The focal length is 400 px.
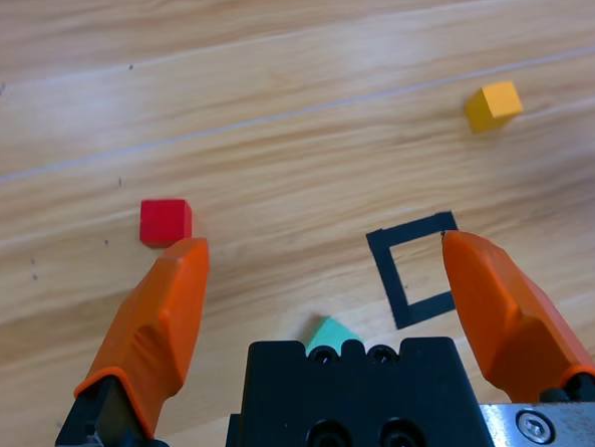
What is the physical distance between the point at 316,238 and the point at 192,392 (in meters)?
0.190

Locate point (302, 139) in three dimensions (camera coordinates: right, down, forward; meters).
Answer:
(0.006, -0.093, 0.438)

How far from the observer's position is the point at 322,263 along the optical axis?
407mm

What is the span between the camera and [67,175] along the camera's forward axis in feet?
1.325

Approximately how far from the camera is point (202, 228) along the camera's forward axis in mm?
404

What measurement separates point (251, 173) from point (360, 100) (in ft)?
0.506

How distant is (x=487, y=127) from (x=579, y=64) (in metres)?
0.179

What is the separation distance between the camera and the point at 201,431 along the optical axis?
1.176 ft

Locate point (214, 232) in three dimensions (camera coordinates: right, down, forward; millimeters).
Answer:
(-85, 9, 404)

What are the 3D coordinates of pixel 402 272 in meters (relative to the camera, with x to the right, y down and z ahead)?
(0.110, 0.052, 0.412)

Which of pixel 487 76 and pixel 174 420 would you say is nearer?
pixel 174 420

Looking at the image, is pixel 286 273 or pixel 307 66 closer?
pixel 286 273

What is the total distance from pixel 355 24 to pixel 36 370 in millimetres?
503

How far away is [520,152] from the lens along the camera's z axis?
0.461 m

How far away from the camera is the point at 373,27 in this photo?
1.583 feet

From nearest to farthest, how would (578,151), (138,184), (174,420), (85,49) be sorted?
(174,420)
(138,184)
(85,49)
(578,151)

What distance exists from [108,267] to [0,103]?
0.702 feet

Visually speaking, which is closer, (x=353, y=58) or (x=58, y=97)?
(x=58, y=97)

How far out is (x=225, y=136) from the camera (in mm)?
430

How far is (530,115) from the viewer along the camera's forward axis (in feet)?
1.557

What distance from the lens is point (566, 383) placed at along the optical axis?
82 millimetres

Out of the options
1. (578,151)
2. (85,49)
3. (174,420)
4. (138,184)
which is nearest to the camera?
(174,420)

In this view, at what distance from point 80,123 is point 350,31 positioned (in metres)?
0.326
